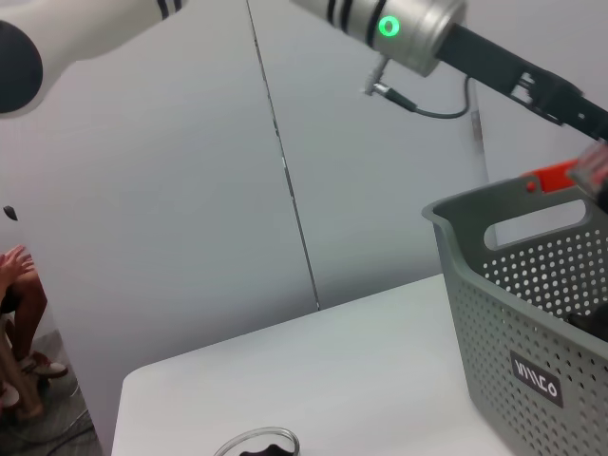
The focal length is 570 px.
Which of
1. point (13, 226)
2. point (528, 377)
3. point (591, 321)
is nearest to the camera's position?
point (528, 377)

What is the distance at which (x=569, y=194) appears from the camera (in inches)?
22.35

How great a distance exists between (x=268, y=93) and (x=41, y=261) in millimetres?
425

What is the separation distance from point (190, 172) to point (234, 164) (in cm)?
6.6

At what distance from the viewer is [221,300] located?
36.12 inches

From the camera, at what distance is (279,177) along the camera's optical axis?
2.876 feet

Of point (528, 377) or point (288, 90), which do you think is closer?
point (528, 377)

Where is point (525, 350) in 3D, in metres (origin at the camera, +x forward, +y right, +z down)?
(0.391, 0.145, 0.081)

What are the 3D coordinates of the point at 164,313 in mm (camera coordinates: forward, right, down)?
(914, -231, 133)

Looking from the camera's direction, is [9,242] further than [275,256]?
Yes

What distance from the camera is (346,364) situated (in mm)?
675

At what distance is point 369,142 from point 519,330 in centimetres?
52.7

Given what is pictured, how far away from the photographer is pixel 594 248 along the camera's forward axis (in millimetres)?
581

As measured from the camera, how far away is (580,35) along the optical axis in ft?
2.092

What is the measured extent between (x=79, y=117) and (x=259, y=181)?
27.1 cm

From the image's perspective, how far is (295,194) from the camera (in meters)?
0.886

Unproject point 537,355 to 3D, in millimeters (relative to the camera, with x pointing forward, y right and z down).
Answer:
(380, 148, 82)

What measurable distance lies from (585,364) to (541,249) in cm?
26.1

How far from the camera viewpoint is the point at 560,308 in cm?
58.8

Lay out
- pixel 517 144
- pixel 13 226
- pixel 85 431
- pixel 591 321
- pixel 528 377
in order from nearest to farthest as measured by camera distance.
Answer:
pixel 528 377 → pixel 591 321 → pixel 517 144 → pixel 85 431 → pixel 13 226

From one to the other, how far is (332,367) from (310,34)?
1.536ft

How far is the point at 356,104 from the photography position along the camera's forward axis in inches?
33.88

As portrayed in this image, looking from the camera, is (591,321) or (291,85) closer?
(591,321)
